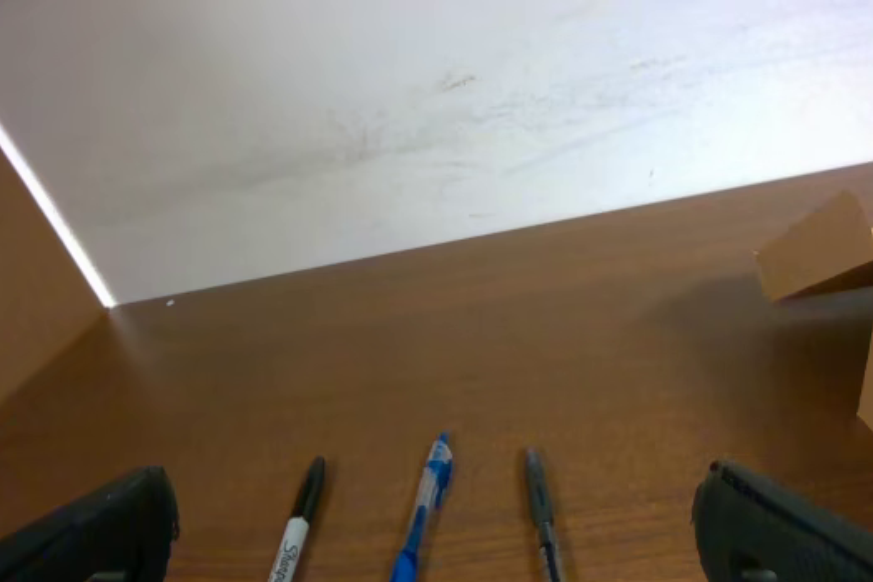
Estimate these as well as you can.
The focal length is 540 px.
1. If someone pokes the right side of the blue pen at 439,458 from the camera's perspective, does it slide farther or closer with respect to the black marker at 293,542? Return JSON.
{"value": "closer"}
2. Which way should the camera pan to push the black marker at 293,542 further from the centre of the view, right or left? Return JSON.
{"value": "right"}
